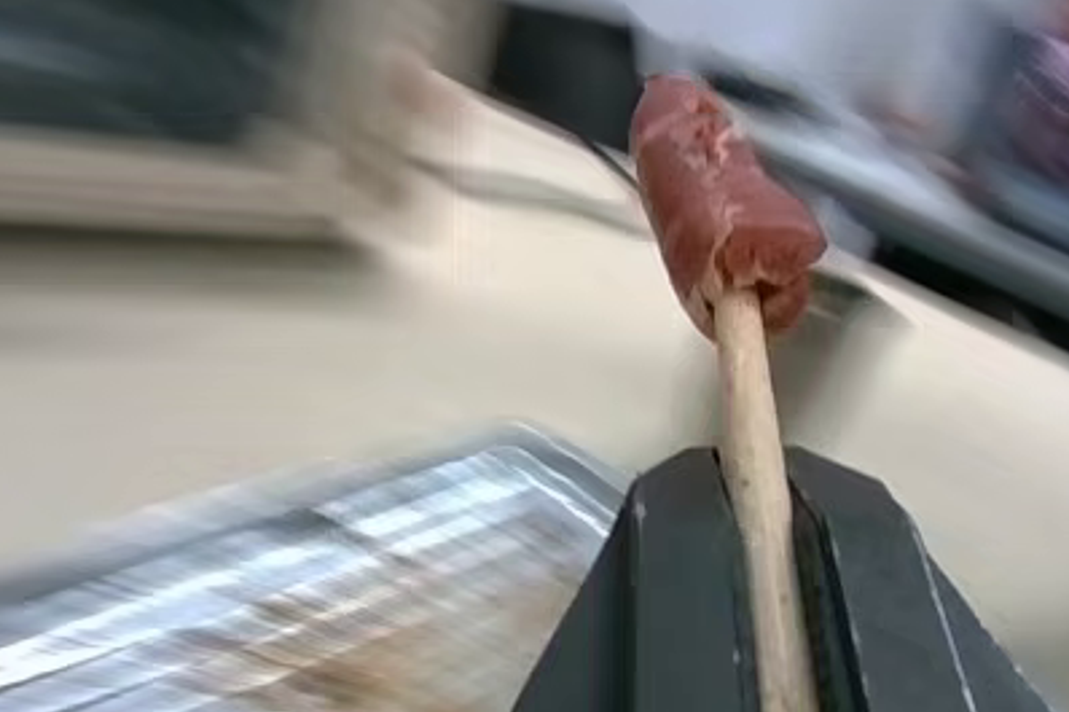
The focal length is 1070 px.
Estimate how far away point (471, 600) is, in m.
0.27
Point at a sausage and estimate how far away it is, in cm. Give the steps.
Position in the image: (731, 232)
Opposite edges: (656, 234), (769, 178)
Size in the image = sqrt((769 - 656)^2 + (234 - 178)^2) = 126 px
Actual size: about 1.6 cm
Distance = focal length * actual size / size in the image = 1070 * 1.6 / 126 = 13.6 cm
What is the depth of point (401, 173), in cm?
43.4
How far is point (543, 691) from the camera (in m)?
0.07
